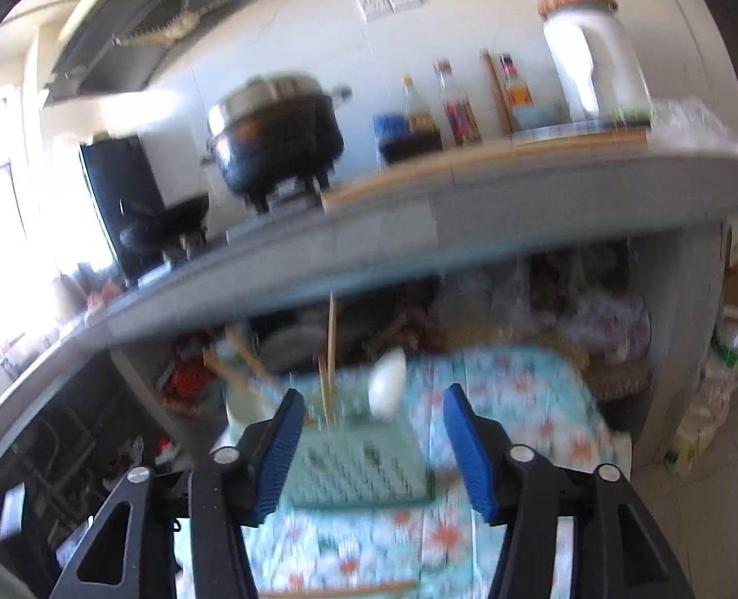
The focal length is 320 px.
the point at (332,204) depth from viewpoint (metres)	0.375
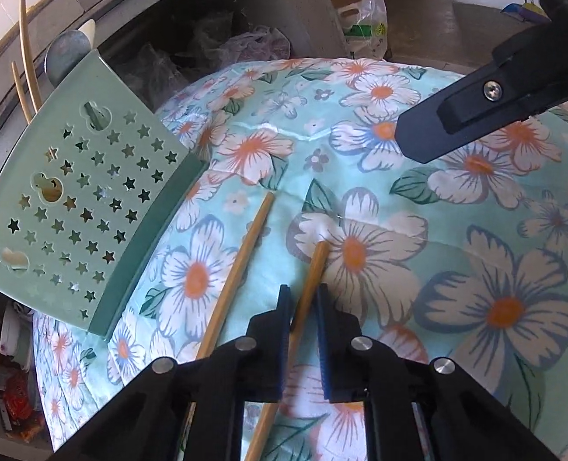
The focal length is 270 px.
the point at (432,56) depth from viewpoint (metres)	0.959
